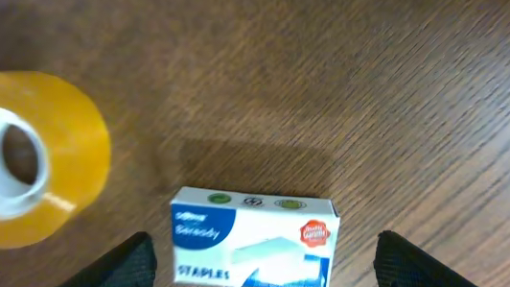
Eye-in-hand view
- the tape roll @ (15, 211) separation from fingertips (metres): 0.08
